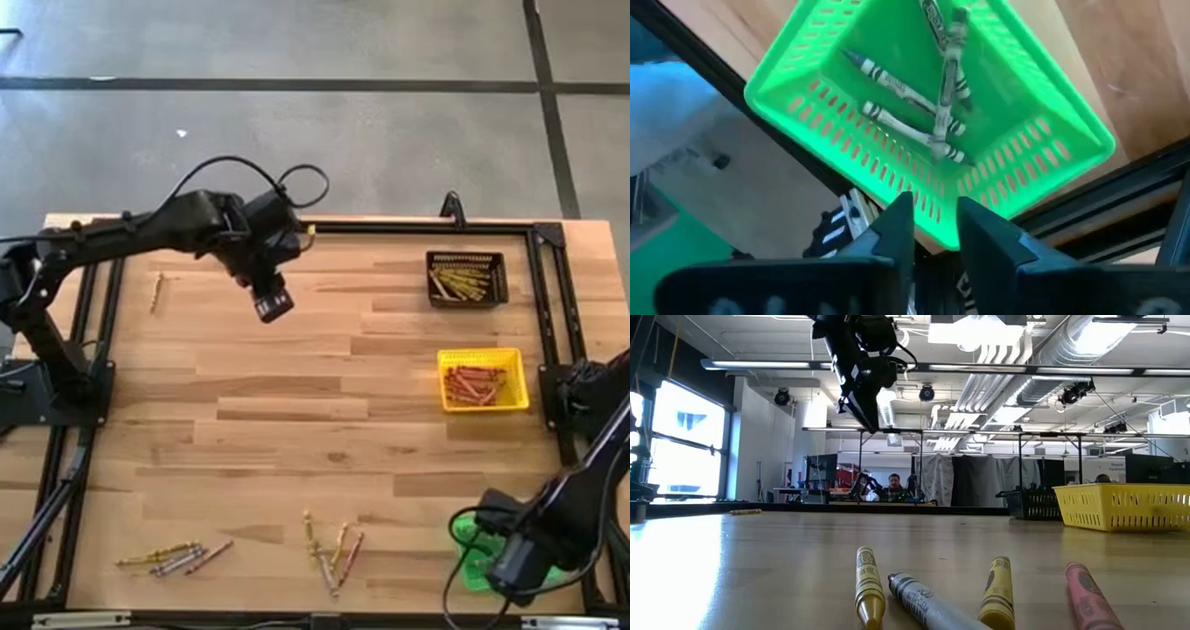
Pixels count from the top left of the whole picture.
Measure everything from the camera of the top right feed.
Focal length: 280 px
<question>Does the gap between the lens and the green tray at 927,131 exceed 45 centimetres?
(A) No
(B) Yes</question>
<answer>(A)</answer>
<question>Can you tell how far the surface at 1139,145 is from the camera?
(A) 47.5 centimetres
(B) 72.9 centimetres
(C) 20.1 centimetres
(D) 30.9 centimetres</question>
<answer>(C)</answer>
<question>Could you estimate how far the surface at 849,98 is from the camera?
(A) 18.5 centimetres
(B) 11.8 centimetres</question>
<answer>(A)</answer>
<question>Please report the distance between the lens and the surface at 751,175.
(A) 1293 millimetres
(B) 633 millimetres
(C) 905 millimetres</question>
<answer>(A)</answer>
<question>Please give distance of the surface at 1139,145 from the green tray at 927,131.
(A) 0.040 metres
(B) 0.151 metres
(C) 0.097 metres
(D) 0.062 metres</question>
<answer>(B)</answer>
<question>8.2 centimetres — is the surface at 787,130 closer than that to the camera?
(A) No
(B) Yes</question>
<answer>(A)</answer>
